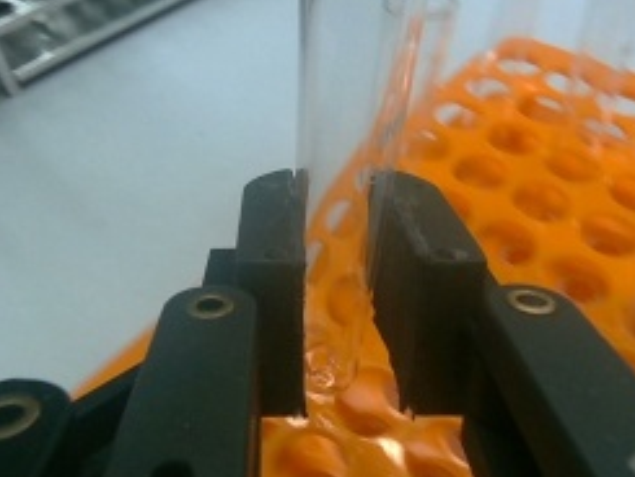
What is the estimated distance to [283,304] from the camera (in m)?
0.08

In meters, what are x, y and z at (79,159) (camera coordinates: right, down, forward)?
(-0.123, -0.041, 0.284)

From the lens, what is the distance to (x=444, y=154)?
204 millimetres

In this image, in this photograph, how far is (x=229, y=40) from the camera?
0.35 meters

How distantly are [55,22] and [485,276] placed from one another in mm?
330

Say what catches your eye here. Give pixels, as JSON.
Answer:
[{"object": "clear glass test tube", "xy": [356, 71]}]

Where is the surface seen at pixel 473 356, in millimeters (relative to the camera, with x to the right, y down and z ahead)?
(22, 17, 81)

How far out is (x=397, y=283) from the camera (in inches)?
3.36

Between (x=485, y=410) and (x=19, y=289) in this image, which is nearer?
(x=485, y=410)

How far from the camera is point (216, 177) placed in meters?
0.27

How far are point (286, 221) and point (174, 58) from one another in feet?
0.94

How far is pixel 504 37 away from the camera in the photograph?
211 mm

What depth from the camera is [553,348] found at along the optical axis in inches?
2.61

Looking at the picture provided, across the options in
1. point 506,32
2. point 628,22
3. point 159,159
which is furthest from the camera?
point 159,159

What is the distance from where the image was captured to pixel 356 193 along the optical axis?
0.08 metres

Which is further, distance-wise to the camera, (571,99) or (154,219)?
(154,219)

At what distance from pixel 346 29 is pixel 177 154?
0.23m
